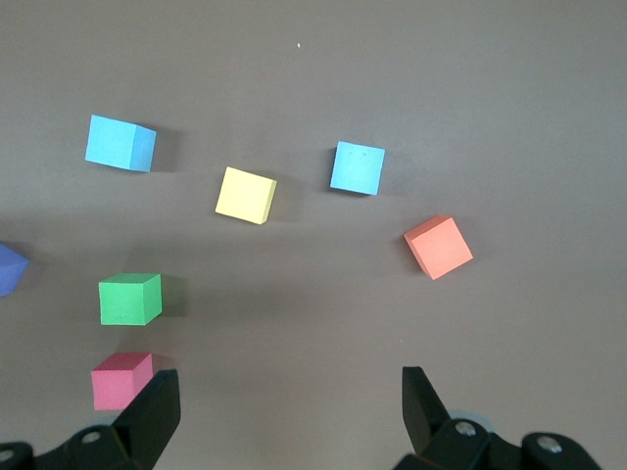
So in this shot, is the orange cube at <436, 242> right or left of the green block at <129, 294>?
right

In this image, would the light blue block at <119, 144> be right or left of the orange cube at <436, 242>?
left

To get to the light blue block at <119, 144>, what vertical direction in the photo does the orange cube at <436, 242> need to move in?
up

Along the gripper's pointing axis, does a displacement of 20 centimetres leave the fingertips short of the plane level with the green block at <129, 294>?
yes

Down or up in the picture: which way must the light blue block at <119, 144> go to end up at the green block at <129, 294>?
down

